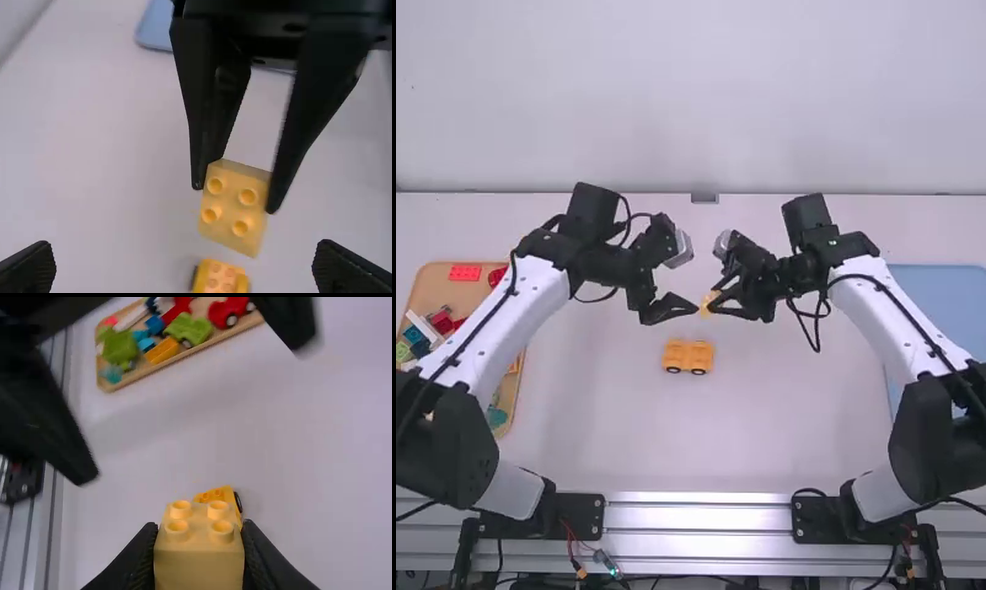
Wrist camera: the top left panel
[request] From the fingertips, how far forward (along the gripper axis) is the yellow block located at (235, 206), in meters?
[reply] approx. 0.032 m
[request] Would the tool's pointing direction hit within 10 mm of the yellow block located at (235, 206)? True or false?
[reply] false
